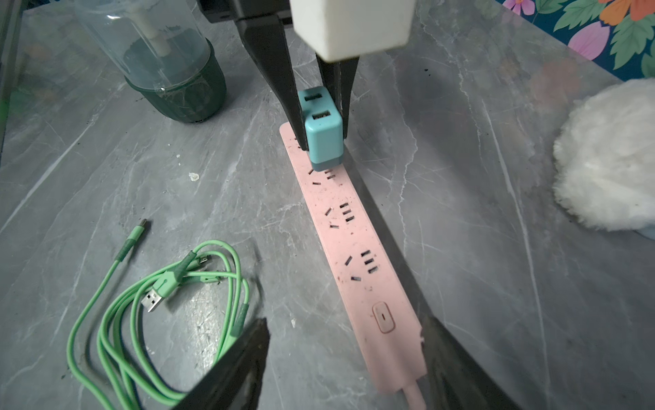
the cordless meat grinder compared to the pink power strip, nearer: The pink power strip
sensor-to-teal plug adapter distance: 16 centimetres
